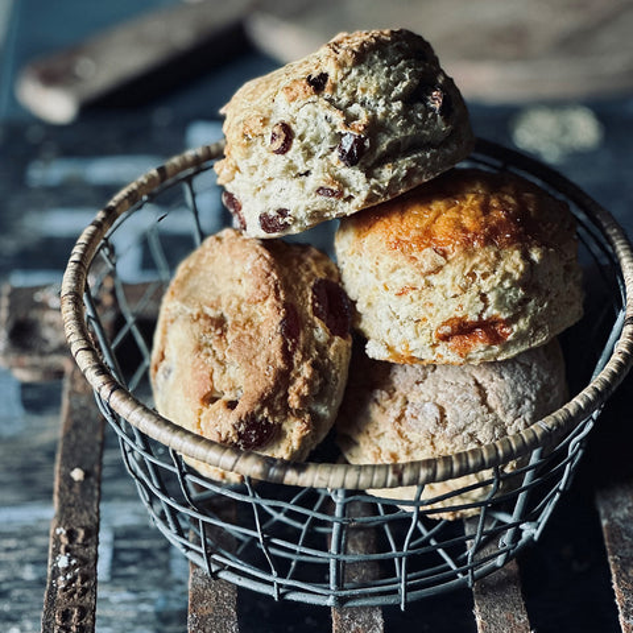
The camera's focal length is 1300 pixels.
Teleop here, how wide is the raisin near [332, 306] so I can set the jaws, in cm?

1.0 cm.

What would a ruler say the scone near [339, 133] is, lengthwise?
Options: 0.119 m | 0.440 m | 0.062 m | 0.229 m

0.062 m

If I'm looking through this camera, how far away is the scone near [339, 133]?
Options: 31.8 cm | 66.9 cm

31.8 cm

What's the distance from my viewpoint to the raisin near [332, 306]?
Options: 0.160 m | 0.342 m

0.342 m

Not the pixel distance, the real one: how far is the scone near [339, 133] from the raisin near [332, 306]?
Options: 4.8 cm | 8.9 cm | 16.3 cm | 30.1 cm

4.8 cm

